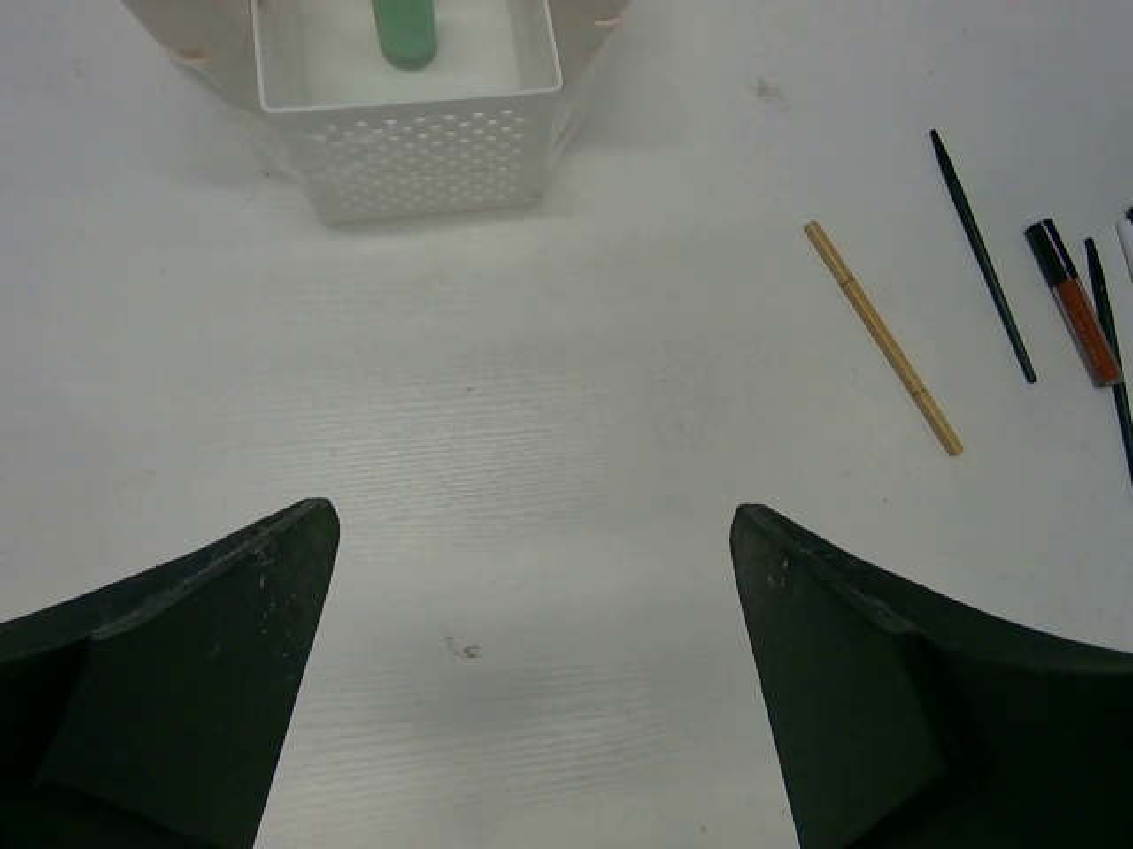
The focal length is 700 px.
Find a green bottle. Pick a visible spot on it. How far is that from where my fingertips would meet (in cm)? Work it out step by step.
Where the fingertips would meet: pixel (534, 514), depth ≈ 14.9 cm
Green bottle: pixel (402, 36), depth ≈ 35.1 cm
Ahead = object depth − fingertip depth = 35.1 − 14.9 = 20.2 cm
Right of the fingertips ≈ -7.5 cm
Down from the fingertips ≈ -22.1 cm
Distance = √(ahead² + right² + down²) = √(20.2² + (-7.5)² + (-22.1)²) = 30.9 cm
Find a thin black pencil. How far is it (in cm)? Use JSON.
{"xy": [962, 204], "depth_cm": 40.1}
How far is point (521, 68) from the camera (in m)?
0.378
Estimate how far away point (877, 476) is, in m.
0.372
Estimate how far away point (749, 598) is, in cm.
13.7
